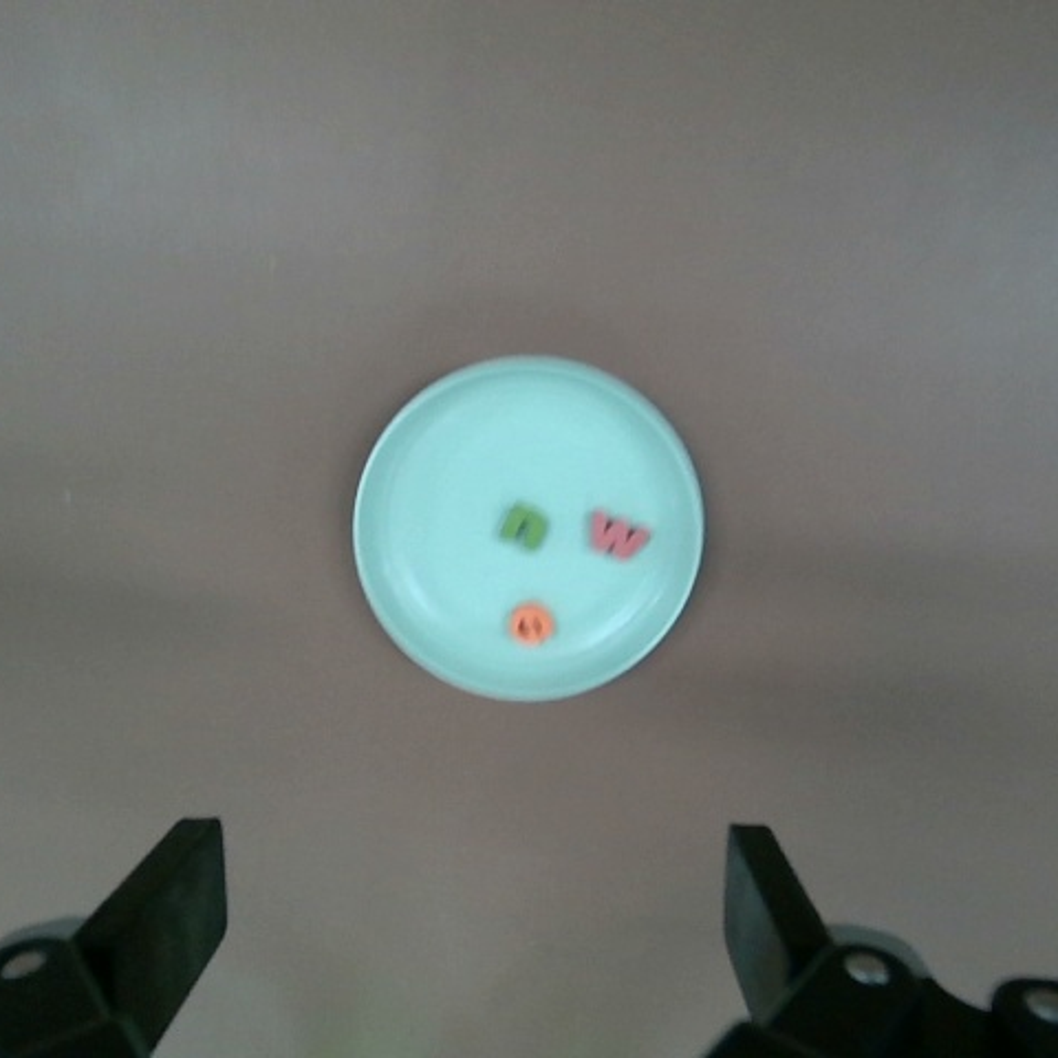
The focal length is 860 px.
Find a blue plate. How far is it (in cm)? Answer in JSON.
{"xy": [530, 512], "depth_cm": 50.2}
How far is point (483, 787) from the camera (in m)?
0.549
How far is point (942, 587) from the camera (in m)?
0.514
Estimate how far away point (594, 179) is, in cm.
46.5
